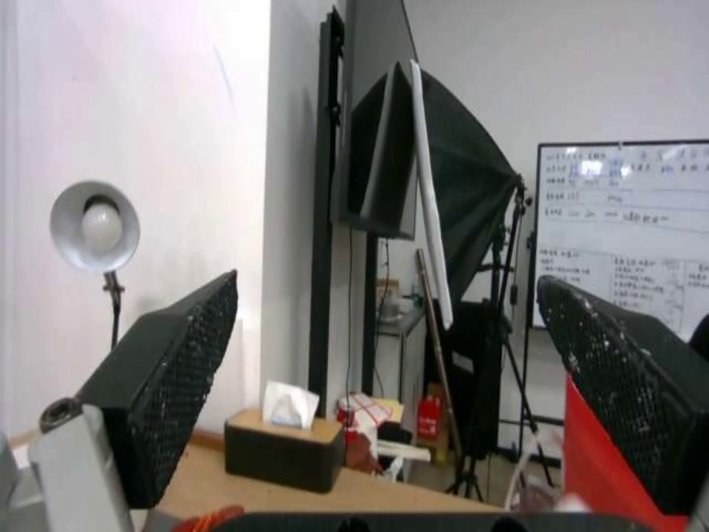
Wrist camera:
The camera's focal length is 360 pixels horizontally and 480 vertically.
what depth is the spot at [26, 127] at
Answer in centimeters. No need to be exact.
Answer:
102 centimeters
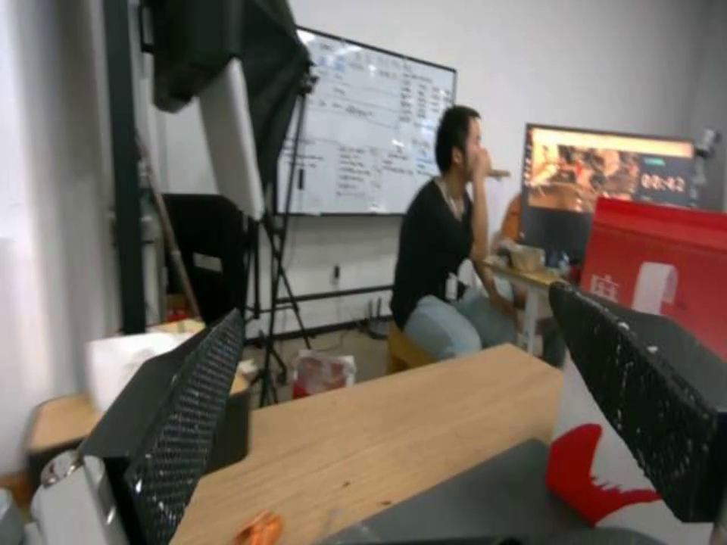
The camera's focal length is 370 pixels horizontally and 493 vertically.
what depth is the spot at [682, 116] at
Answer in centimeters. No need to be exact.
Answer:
467 centimeters
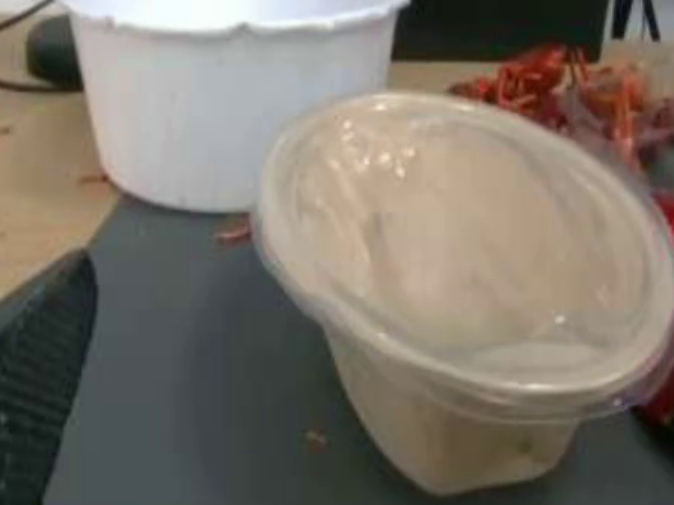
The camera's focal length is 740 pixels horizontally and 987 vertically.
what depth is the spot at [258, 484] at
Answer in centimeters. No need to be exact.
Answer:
26 centimeters
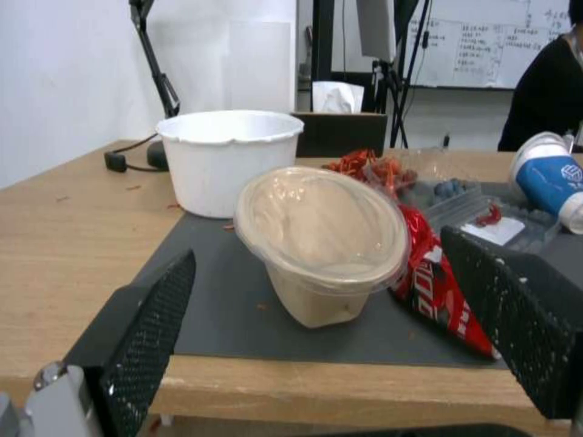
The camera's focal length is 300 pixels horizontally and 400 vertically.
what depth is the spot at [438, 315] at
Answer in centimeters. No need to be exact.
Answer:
24 centimeters
